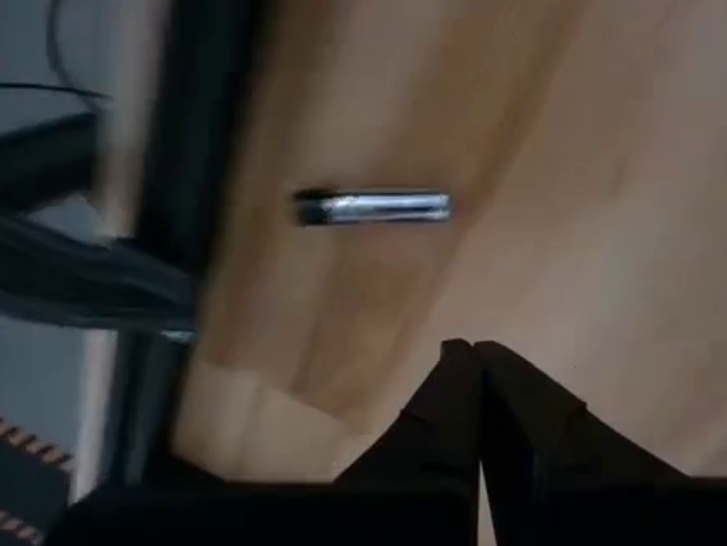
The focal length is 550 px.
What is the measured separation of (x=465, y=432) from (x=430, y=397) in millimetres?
11

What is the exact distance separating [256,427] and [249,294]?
58 mm

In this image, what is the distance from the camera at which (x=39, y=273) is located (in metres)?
0.150

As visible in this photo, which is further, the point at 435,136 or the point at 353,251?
the point at 353,251

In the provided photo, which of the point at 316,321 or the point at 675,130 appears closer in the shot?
the point at 675,130

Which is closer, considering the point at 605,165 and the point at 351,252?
the point at 605,165

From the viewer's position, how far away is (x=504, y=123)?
5.07 inches

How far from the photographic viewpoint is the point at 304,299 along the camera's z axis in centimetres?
17.2

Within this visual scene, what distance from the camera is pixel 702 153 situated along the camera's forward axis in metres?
0.117

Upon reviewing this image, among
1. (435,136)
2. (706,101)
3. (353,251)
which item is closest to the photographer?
(706,101)

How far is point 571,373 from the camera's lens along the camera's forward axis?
15.4cm

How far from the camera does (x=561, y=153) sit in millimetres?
128

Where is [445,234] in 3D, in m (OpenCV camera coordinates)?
(0.023, -0.011, 0.147)

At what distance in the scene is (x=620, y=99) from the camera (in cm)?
11.8

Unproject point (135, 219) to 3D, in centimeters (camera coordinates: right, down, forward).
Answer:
(-6.3, -1.5, 15.7)

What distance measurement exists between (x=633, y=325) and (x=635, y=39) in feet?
0.238

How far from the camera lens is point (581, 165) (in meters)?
0.127

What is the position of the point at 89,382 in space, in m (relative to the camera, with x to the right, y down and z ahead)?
(-0.097, 0.039, 0.203)

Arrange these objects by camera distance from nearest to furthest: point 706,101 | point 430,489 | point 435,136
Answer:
1. point 430,489
2. point 706,101
3. point 435,136

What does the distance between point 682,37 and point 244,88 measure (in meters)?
0.103

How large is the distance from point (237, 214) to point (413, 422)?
0.365 ft

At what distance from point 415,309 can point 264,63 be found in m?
0.079

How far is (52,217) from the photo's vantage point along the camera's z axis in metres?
0.176
